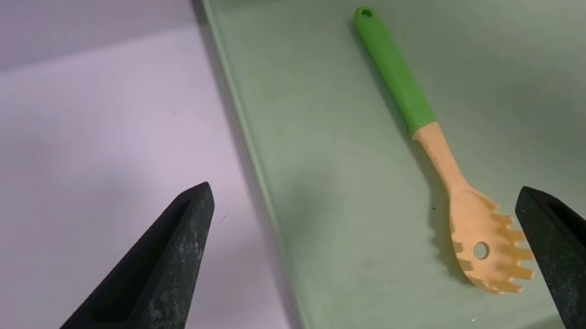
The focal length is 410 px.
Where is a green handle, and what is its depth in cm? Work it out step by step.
Location: (406, 92)
Edge pixels: (362, 7), (422, 126)
Apparent span = √((422 - 362)² + (126 - 7)²) = 133 px
Real span ≈ 7.5 cm
Distance from the camera = focal length × real span / apparent span = 410 × 7.5 / 133 = 23.1 cm
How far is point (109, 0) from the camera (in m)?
0.221
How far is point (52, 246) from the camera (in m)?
0.204
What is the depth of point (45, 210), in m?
0.206
